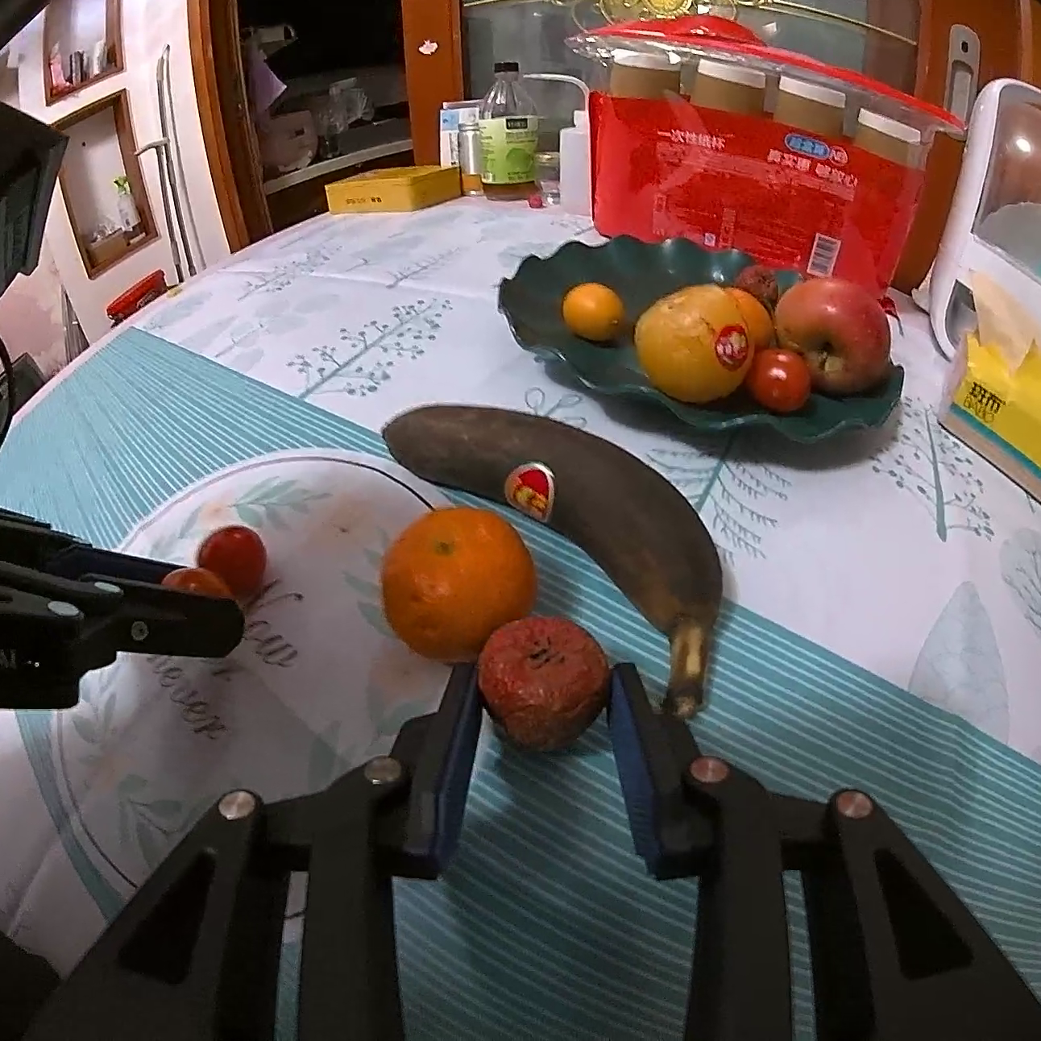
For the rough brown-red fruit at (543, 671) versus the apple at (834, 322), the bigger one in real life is the apple.
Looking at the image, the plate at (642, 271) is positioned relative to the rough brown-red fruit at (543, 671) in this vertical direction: up.
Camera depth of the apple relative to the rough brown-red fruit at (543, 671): farther.
